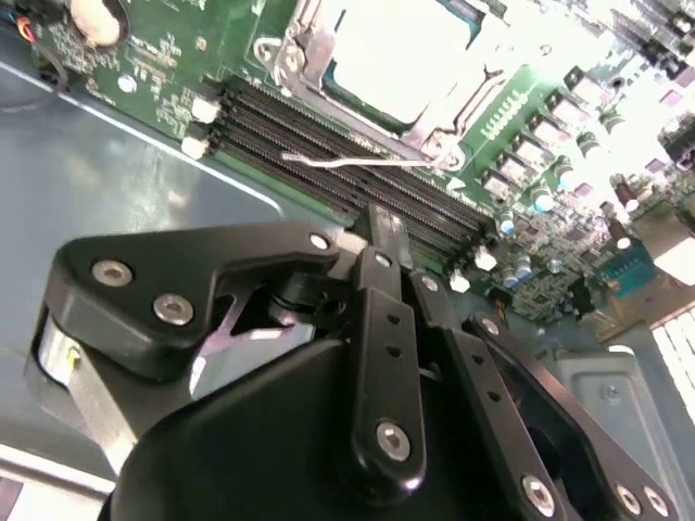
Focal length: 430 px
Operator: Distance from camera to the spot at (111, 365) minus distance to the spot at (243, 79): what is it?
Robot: Approx. -116 mm
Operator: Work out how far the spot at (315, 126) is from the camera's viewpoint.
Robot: Approx. 196 mm
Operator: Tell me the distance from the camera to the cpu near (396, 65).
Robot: Approx. 166 mm
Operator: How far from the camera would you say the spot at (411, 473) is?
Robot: Approx. 62 mm
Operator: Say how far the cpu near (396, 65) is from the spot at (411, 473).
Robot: Approx. 149 mm
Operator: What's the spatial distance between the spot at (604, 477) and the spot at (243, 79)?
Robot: Approx. 185 mm
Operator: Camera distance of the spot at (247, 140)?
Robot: Approx. 205 mm
